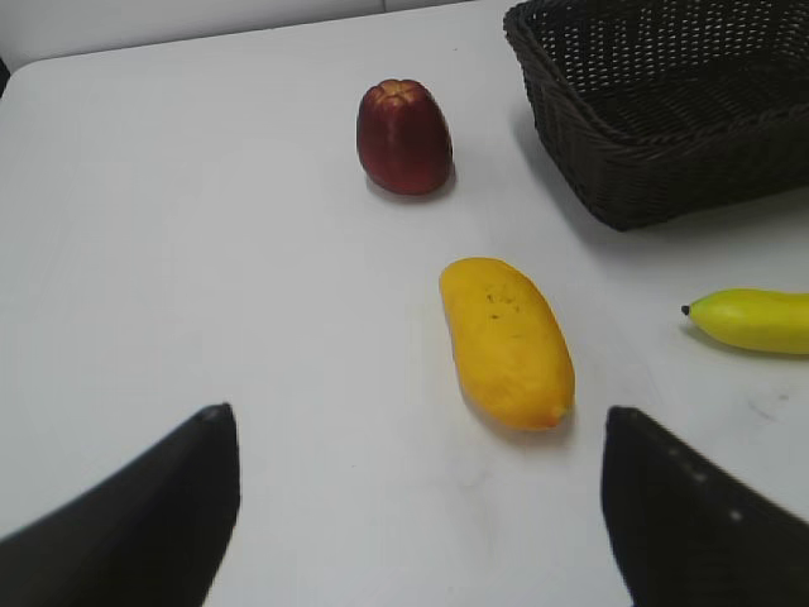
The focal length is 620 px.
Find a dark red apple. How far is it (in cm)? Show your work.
Pixel: (402, 133)
Opposite edges: (404, 80), (404, 194)
Size in the image = 194 - 80 = 114 px
Actual size ≈ 8.2 cm
Depth = focal length × actual size / size in the image = 620 × 8.2 / 114 = 44.6 cm
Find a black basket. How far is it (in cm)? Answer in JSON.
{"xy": [670, 104], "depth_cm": 53.6}
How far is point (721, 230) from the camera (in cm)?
45.5
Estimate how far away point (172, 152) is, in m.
0.535
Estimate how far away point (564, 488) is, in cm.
33.5
